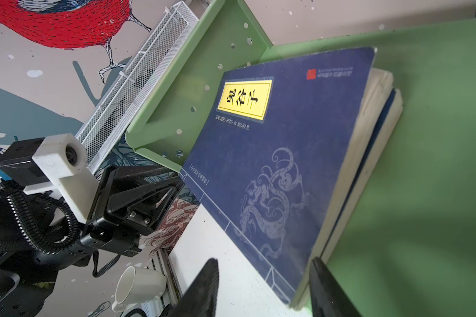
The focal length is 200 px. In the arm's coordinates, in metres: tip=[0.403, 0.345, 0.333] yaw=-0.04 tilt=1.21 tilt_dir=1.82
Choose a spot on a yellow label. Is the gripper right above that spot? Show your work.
Yellow label: at (245, 99)
Spot straight below the gripper: (284, 272)
Error right in the image ≈ -0.018 m
Error up in the image ≈ 0.130 m
Image right, in the arm's axes = (cos(yaw), sin(yaw)) = (cos(-0.04), sin(-0.04)) = (0.999, -0.040)
Image up, in the arm's axes = (-sin(yaw), cos(yaw)) = (0.040, 0.999)
Move = error right · image right + error up · image up = -0.018 · (0.999, -0.040) + 0.130 · (0.040, 0.999) = (-0.013, 0.131) m
New position = tip + move = (0.403, 0.345) + (-0.013, 0.131) = (0.390, 0.476) m
Distance to move = √((-0.013)² + 0.131²) = 0.132 m
Lined up (within 0.02 m)? 0.132 ≥ 0.02, so no
